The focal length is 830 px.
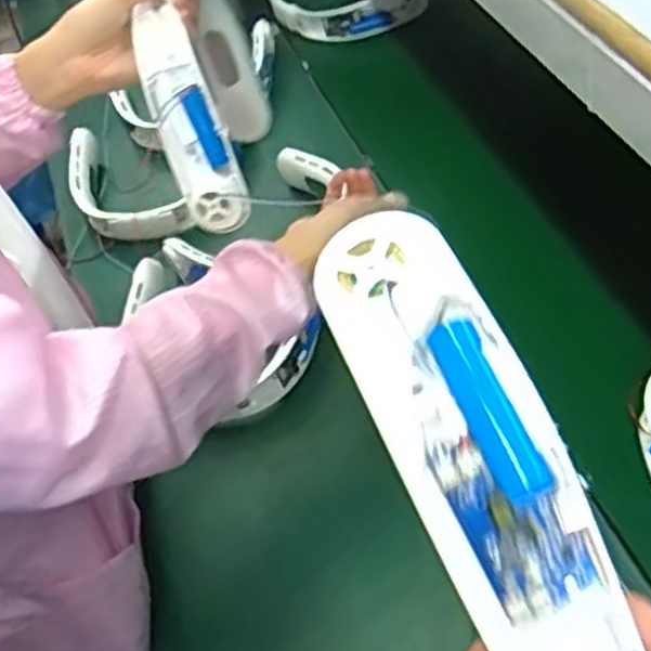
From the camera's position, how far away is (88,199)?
3.434 feet

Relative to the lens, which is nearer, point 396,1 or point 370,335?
point 370,335

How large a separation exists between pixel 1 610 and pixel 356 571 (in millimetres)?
296

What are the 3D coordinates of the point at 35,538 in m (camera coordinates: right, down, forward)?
(-0.216, 0.159, 0.622)

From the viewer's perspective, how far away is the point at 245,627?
2.414ft

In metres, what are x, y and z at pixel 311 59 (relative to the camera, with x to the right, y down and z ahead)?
(-0.021, -0.394, 1.206)

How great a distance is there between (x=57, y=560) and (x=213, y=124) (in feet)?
1.186

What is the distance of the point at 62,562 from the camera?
638mm

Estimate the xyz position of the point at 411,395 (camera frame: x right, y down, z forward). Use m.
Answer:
(0.031, 0.025, 0.301)

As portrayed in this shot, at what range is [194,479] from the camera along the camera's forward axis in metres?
0.820

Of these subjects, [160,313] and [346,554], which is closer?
[160,313]

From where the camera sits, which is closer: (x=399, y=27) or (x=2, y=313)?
(x=2, y=313)

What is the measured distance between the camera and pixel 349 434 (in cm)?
80.9

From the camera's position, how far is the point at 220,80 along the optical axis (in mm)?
810

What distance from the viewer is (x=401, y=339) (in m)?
0.303

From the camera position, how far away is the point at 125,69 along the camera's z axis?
2.120ft

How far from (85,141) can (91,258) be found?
0.167 meters

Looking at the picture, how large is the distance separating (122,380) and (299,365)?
0.375 metres

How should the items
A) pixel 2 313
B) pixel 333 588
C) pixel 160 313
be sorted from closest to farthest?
1. pixel 2 313
2. pixel 160 313
3. pixel 333 588

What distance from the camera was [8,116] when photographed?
641mm

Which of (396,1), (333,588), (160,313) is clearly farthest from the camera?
(396,1)

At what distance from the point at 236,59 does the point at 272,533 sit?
456mm

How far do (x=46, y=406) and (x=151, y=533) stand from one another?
0.373 meters
